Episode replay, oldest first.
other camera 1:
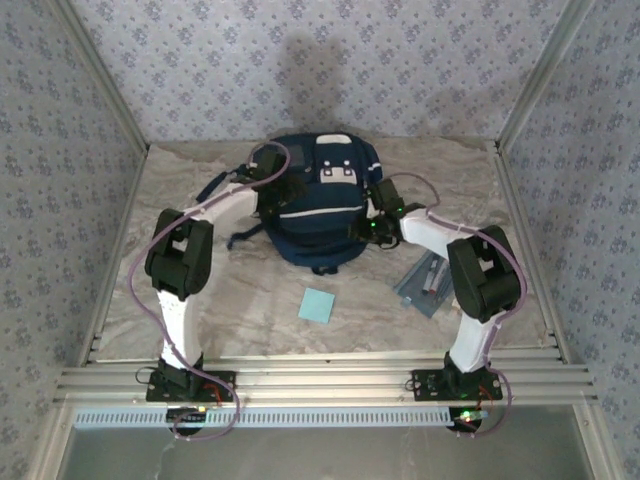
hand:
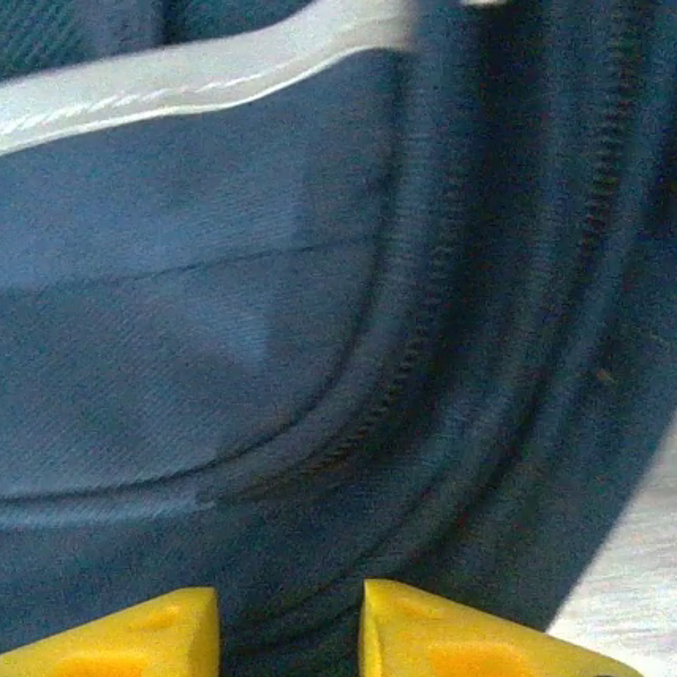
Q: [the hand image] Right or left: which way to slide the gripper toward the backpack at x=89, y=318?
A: Left
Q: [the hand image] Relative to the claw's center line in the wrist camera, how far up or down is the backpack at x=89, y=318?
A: Up: 4.4 centimeters
